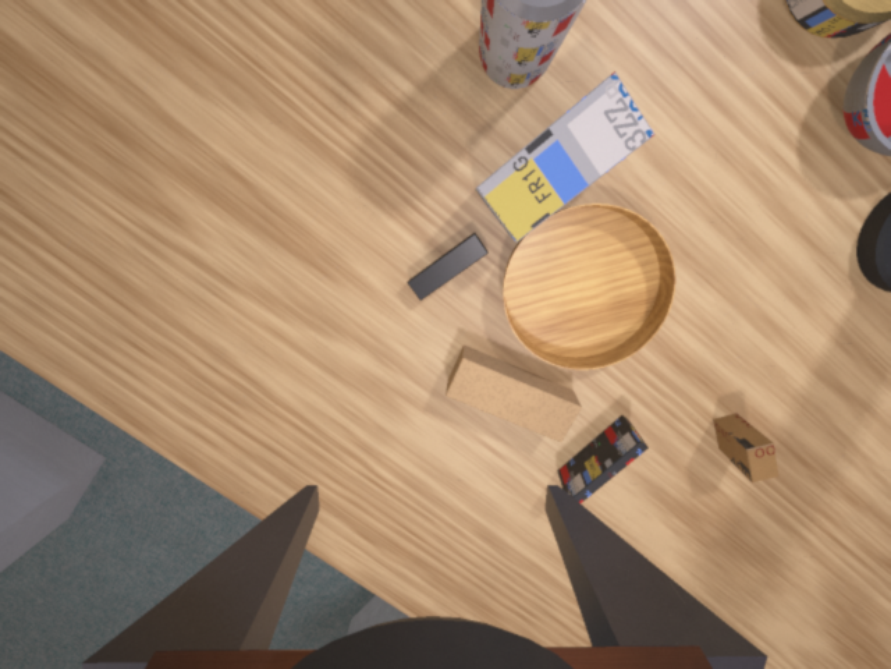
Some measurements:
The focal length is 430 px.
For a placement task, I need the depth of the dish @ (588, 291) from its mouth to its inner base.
2.3 centimetres.

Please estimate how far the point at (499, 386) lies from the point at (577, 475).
11.4 centimetres.

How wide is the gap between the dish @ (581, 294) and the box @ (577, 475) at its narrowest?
6.2 centimetres.

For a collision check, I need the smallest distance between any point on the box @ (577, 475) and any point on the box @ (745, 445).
7.2 centimetres.

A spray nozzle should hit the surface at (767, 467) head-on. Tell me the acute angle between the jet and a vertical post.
0°.

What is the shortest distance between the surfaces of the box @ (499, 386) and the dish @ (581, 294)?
2.1 centimetres.

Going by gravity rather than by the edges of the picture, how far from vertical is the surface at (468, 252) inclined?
90°.

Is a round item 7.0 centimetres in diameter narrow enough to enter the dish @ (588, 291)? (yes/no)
Yes.

